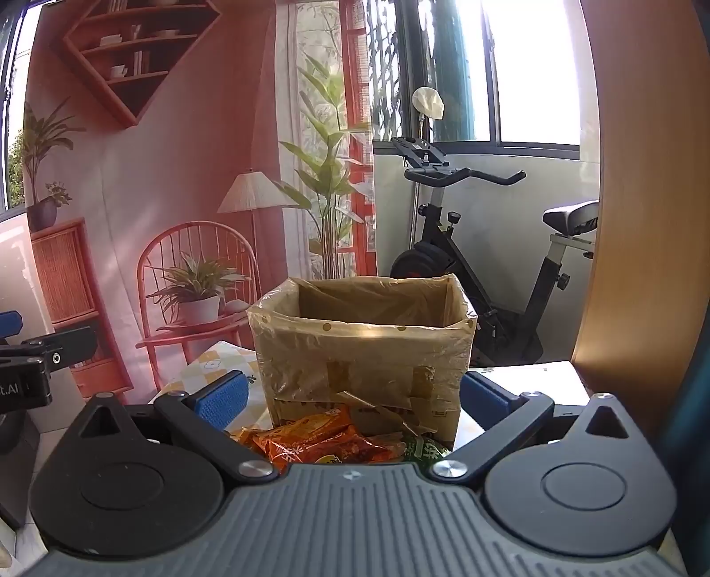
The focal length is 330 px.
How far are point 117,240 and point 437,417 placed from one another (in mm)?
936

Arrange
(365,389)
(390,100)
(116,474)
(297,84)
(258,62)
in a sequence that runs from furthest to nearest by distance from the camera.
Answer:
1. (390,100)
2. (297,84)
3. (258,62)
4. (365,389)
5. (116,474)

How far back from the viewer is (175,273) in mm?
914

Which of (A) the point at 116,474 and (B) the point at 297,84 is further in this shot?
(B) the point at 297,84

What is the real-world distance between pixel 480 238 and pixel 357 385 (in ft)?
4.198

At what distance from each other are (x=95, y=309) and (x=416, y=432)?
3.109ft

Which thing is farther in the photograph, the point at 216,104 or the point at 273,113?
the point at 273,113

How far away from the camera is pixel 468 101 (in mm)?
1476

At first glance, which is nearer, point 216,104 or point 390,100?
point 216,104

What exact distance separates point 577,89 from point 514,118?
428mm

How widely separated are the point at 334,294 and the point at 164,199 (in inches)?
25.00

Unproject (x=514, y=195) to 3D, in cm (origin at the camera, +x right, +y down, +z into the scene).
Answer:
(69.2, -41.5, 125.5)

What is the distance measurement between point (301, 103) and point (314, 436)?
1024mm

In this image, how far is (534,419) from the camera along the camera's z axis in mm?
71

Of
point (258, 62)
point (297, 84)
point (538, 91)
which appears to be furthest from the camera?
point (538, 91)

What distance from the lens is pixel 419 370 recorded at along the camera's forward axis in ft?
1.308

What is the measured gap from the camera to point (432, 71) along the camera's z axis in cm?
159.0

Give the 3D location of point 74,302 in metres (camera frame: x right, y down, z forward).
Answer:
(-0.835, 0.030, 0.733)

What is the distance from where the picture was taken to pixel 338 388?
0.429m

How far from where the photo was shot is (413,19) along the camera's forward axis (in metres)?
1.482

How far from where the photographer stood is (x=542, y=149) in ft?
3.777

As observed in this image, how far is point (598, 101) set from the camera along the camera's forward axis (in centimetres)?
42.8

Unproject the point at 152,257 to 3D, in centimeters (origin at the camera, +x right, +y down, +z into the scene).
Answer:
(-59.7, -10.6, 85.9)
